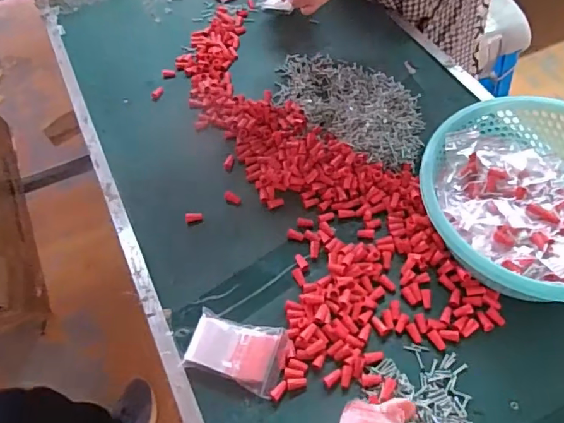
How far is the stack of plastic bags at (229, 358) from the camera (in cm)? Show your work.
Edge pixels: (194, 330), (283, 366)
Actual span ≈ 11.4 cm
Span in the image = √((283 - 194)² + (366 - 330)²) = 96 px
Focal length ≈ 500 px
Depth = focal length × actual span / span in the image = 500 × 11.4 / 96 = 59.4 cm
